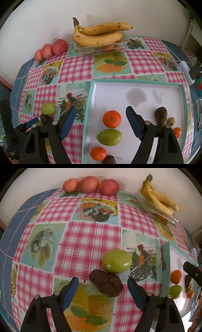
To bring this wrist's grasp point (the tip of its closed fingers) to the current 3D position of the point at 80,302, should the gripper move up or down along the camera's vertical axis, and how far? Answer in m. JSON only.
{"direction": "down", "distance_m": 0.045}

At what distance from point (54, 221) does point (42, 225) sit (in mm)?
38

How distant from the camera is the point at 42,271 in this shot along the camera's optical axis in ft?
0.395

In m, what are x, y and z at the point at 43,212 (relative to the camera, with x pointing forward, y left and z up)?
(0.164, 0.187, 0.143)

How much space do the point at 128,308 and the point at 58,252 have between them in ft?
0.579

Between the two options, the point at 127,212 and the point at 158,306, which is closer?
the point at 158,306

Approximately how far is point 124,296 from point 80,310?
0.275 ft

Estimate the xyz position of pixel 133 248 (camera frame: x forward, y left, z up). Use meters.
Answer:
(0.160, -0.069, 0.017)

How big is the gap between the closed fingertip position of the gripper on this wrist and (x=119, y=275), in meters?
0.033

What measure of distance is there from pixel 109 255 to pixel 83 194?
262 millimetres

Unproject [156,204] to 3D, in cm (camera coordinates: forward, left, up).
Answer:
(15.4, -16.9, 16.4)

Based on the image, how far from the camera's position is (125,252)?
0.119 meters

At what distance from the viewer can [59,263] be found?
0.132m

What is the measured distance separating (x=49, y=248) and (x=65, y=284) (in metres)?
0.083

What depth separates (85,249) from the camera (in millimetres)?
147

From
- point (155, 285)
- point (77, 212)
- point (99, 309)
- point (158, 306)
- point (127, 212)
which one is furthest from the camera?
point (127, 212)

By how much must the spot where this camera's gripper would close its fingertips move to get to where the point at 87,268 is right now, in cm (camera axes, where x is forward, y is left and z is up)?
(0.6, 2.6, 1.4)

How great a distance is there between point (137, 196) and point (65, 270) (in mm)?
345

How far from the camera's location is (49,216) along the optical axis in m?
0.160

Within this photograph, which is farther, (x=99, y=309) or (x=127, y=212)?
(x=127, y=212)

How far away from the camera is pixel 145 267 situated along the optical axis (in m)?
0.151

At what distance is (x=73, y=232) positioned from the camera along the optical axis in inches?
6.10

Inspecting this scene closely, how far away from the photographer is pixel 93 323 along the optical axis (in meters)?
0.104

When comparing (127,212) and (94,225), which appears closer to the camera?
(94,225)

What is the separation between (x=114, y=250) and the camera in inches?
4.65

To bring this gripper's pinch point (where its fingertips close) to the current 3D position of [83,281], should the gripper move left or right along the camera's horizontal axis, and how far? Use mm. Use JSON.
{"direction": "left", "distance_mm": 33}

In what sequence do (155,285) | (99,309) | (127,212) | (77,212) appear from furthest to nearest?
(127,212), (77,212), (155,285), (99,309)
